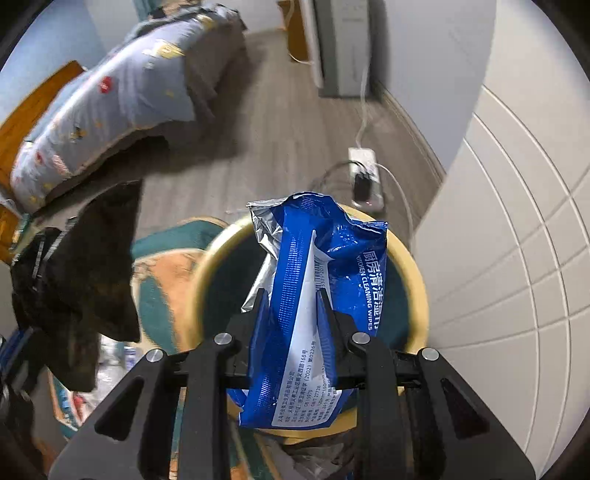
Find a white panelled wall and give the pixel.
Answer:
(516, 222)

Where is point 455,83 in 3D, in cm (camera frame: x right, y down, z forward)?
(38.2, -37.1, 32.6)

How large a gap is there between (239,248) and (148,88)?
70.7 cm

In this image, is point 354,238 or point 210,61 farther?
point 210,61

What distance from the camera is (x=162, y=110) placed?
592 mm

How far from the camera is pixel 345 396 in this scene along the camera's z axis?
4.00 inches

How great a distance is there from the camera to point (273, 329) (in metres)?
0.103

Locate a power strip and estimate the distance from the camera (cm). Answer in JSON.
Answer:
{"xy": [357, 155], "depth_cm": 62.5}

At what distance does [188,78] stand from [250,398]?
85.1 centimetres

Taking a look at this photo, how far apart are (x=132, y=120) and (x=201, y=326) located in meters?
0.808

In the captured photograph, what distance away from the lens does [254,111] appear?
2.912ft

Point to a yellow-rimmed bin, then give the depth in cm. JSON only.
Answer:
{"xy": [409, 259], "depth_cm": 21.7}

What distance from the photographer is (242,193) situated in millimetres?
655

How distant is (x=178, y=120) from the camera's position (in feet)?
2.113

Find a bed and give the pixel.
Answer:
(111,92)

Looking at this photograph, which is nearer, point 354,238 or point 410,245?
point 354,238

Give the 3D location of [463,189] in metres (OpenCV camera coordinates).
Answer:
(0.245, -0.075, 0.251)

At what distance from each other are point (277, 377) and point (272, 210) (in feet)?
0.315

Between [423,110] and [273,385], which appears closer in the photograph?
[273,385]

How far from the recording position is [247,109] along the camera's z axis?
905 millimetres

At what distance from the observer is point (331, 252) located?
0.131 m
